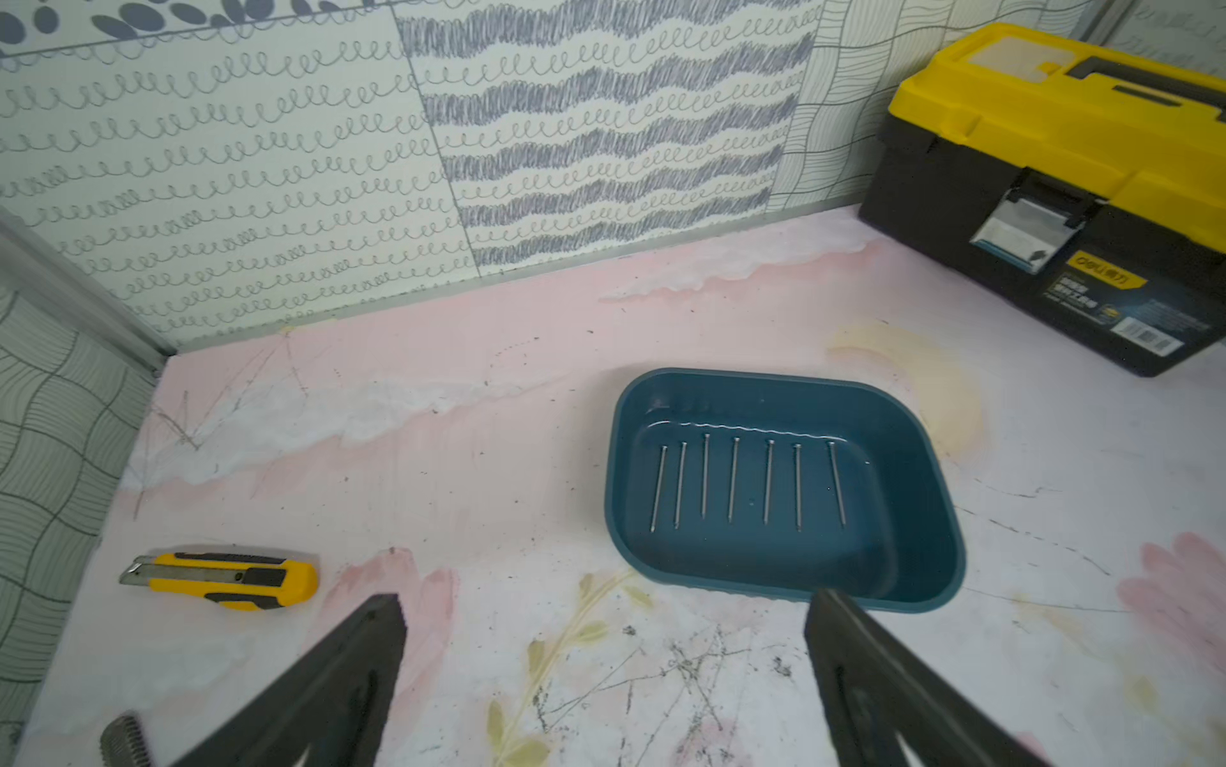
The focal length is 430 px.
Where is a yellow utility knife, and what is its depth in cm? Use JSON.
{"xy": [225, 576], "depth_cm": 34.1}
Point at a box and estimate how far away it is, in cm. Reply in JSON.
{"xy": [921, 519], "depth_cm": 34.5}
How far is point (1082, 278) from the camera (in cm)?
42.5
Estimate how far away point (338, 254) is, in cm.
47.3
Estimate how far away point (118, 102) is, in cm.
33.6
